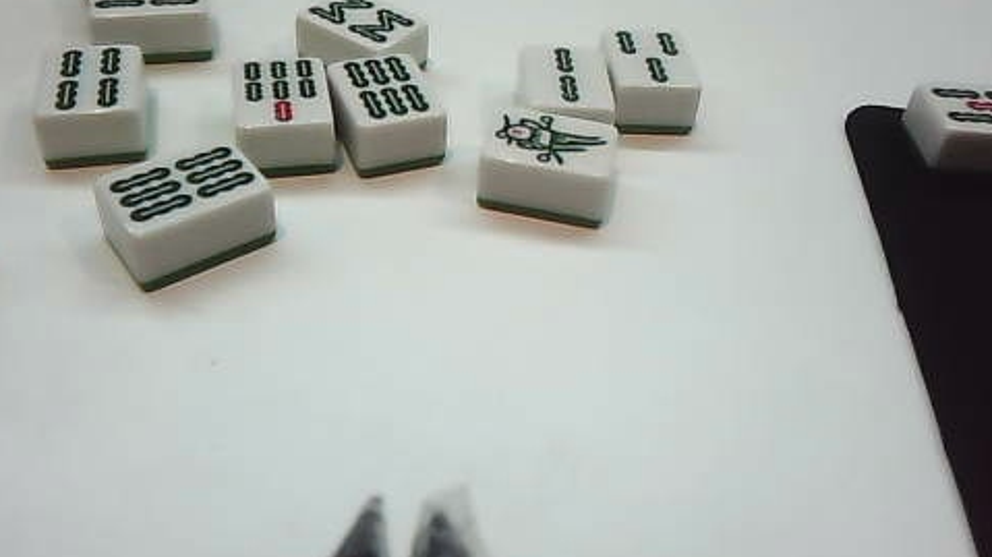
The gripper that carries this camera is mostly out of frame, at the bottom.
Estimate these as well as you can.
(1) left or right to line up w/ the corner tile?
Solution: Right.
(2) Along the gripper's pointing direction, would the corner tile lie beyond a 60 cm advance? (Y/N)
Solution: N.
